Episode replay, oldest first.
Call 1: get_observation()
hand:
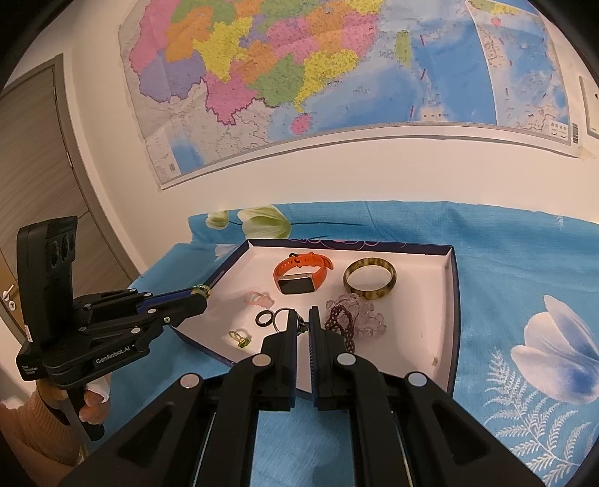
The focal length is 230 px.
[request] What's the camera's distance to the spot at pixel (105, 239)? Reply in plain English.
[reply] 94.2 cm, roughly.
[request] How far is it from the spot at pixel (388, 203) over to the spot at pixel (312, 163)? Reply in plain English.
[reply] About 13.1 cm.
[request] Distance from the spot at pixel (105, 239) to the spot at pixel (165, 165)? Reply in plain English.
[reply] The distance is about 86.1 cm.
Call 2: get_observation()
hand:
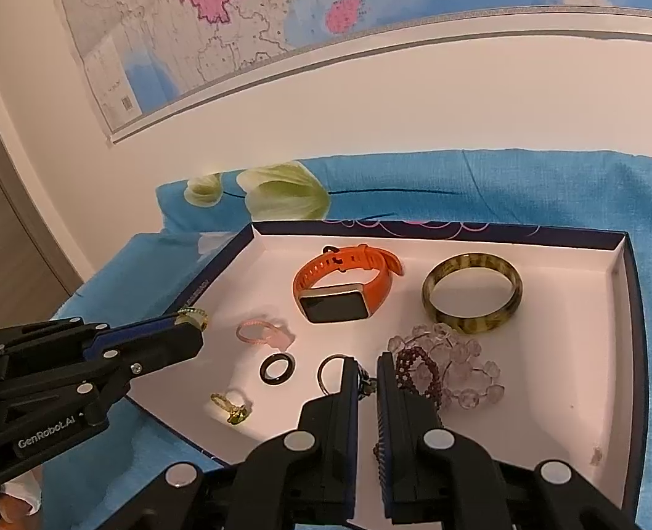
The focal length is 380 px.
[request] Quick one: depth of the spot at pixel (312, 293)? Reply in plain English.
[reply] Its depth is about 23.4 cm.
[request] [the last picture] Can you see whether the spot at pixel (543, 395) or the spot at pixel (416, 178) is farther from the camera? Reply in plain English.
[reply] The spot at pixel (416, 178) sits farther back.
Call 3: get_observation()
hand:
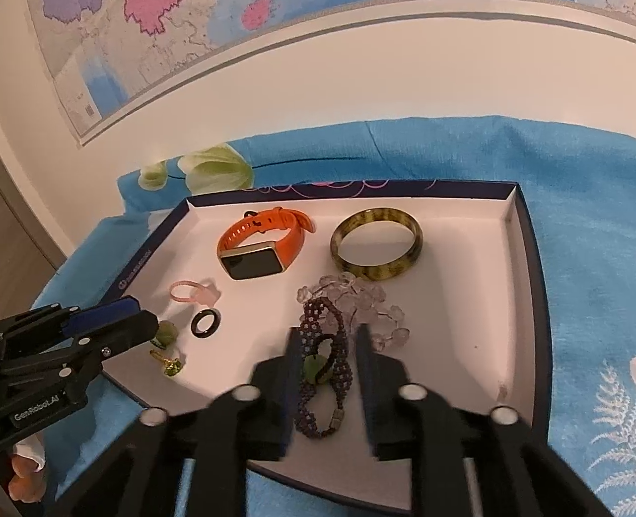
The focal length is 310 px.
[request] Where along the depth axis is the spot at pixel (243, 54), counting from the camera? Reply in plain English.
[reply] Estimated at 25.1 cm.
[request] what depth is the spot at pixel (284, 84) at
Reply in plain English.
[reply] Somewhere near 26.6 cm.
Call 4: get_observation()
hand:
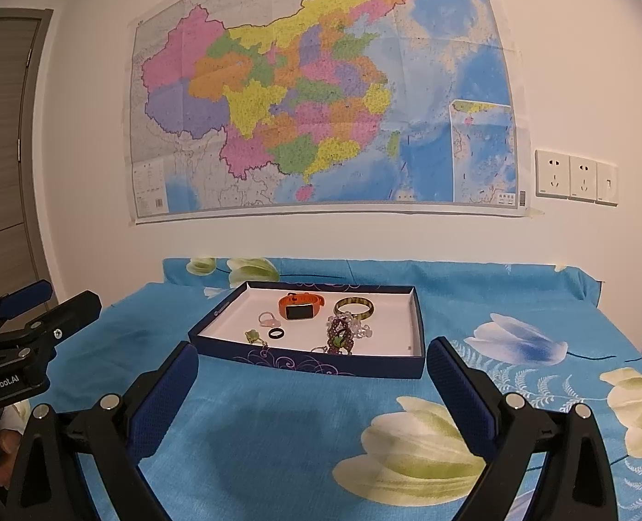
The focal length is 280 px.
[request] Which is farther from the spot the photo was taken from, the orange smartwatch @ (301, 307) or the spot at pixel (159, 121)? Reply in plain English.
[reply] That would be the spot at pixel (159, 121).
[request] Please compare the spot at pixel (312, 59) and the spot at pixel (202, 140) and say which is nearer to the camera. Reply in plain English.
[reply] The spot at pixel (312, 59) is the nearer one.
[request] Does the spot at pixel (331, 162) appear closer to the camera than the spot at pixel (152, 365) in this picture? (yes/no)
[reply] No.
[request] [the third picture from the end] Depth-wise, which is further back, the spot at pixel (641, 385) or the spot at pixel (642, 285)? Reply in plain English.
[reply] The spot at pixel (642, 285) is farther.
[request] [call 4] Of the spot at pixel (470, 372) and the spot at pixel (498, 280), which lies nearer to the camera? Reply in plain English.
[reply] the spot at pixel (470, 372)
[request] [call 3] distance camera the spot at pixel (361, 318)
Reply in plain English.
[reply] The spot at pixel (361, 318) sits about 15.1 cm away.
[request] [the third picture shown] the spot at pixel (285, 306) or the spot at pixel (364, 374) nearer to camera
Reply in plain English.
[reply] That's the spot at pixel (364, 374).
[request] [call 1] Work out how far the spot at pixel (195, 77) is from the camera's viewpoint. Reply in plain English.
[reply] I'd estimate 30.4 cm.
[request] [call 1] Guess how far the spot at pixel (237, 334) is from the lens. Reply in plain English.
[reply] I'd say 24.1 cm.
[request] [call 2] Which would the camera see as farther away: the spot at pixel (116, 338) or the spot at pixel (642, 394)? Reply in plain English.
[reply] Farther: the spot at pixel (116, 338)
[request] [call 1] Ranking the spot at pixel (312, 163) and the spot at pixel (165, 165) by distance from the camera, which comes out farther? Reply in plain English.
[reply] That's the spot at pixel (165, 165).
